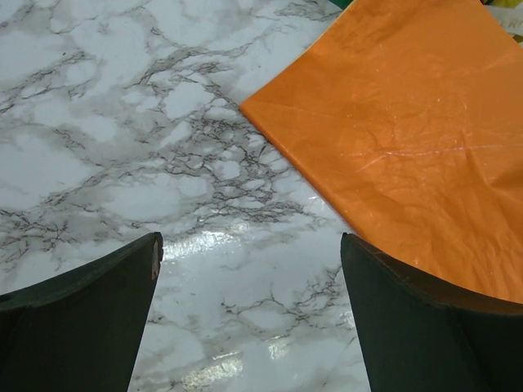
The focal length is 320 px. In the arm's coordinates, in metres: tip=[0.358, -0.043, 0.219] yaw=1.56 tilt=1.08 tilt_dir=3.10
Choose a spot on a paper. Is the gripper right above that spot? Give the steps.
Paper: at (396, 114)
Going straight down, the gripper lands at: (247, 254)
Gap right in the picture: about 0.176 m
Gap up in the picture: about 0.163 m
Picture right, in the arm's axes = (cos(yaw), sin(yaw)) = (cos(1.56), sin(1.56)) = (0.011, 1.000)
Picture up, in the arm's axes = (-sin(yaw), cos(yaw)) = (-1.000, 0.011)
Move = gap right * picture right + gap up * picture up = 0.176 * (0.011, 1.000) + 0.163 * (-1.000, 0.011) = (-0.161, 0.178) m
Goal = tip + move = (0.358, -0.043) + (-0.161, 0.178) = (0.197, 0.135) m
Distance to move = sqrt((-0.161)^2 + 0.178^2) = 0.240 m
Lined up (within 0.02 m)? 0.240 >= 0.02, so no
